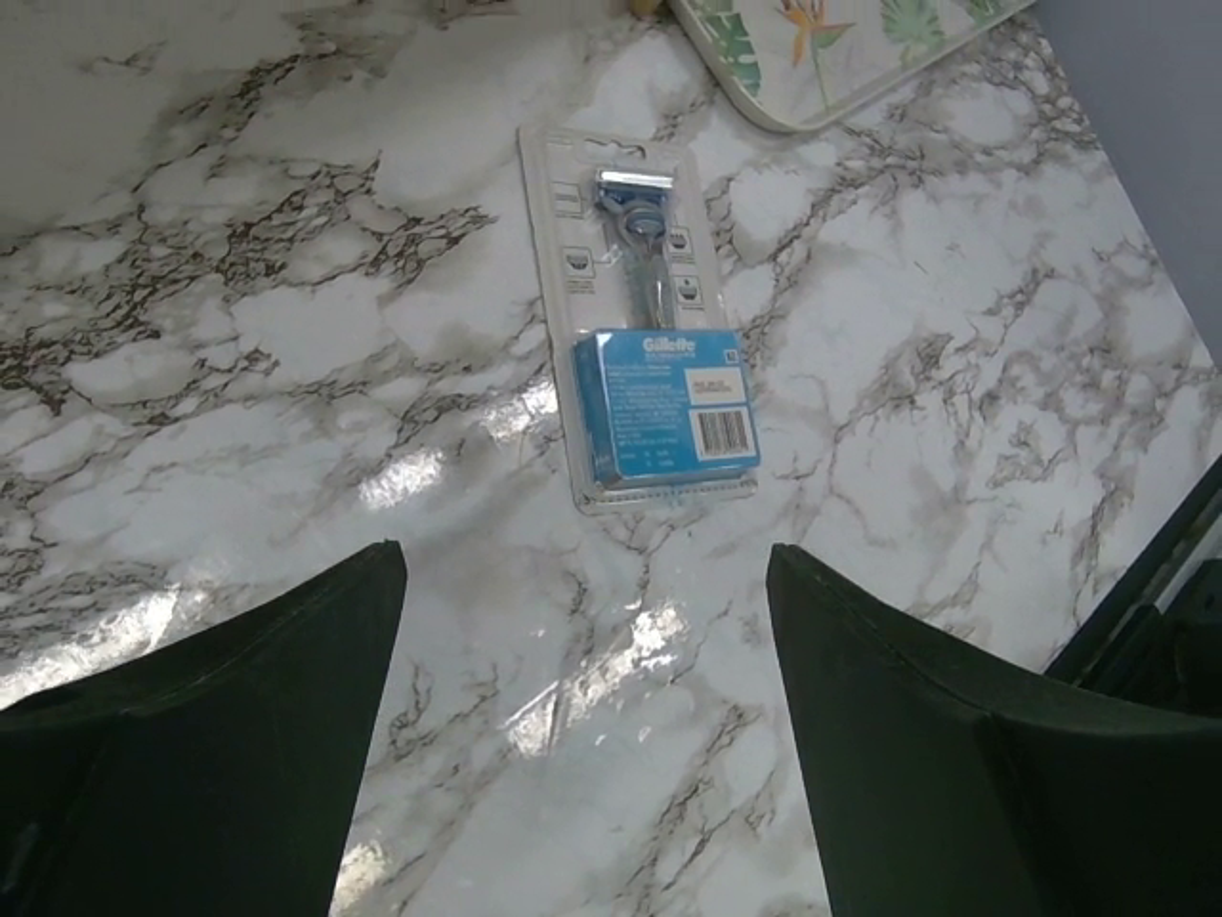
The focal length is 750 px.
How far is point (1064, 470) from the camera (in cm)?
51.0
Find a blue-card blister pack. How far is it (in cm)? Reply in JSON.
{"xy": [646, 358], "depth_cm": 34.9}
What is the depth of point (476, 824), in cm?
29.4
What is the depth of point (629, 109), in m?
0.402
